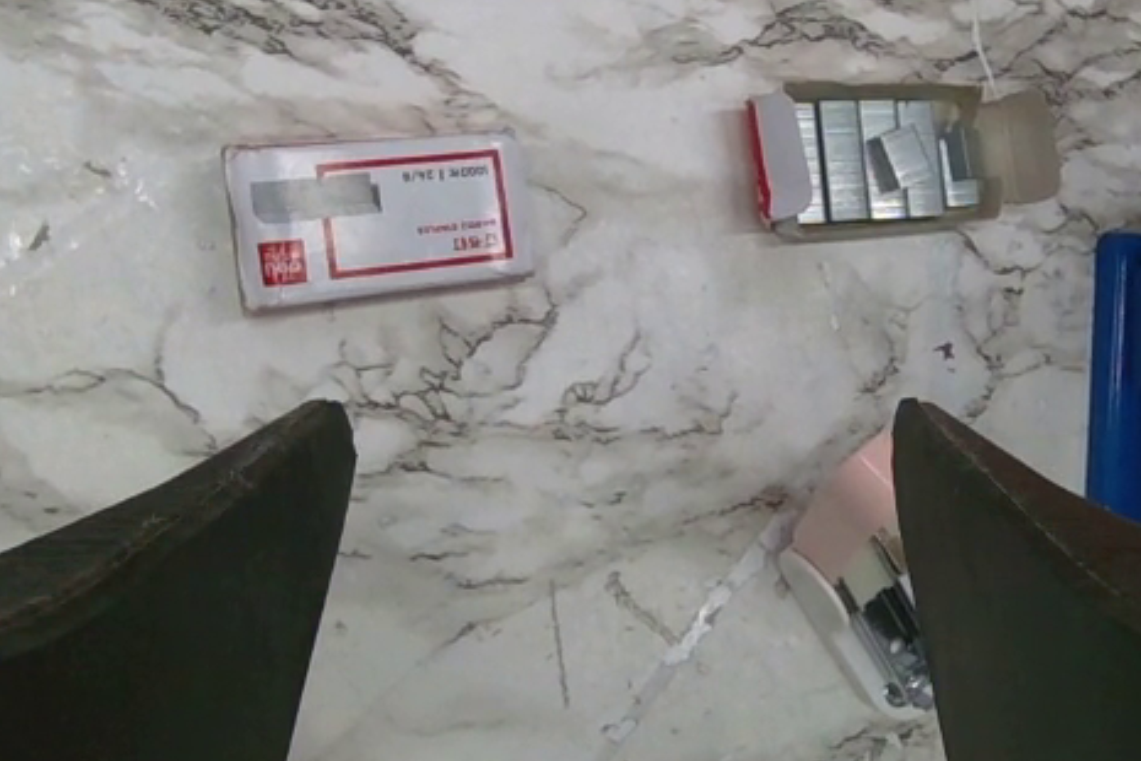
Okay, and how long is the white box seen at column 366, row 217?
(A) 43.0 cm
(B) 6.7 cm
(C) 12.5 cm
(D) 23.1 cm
B
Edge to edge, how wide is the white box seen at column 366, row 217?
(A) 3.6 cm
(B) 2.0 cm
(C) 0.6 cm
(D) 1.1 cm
A
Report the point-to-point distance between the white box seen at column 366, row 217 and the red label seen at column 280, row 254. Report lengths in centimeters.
2.1 cm
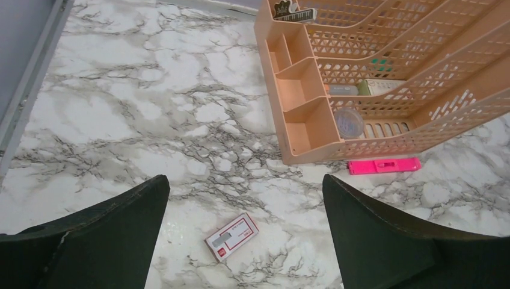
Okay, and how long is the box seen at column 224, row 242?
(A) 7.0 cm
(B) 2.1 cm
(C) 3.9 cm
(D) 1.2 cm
A
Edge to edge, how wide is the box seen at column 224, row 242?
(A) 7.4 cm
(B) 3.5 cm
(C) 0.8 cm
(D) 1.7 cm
B
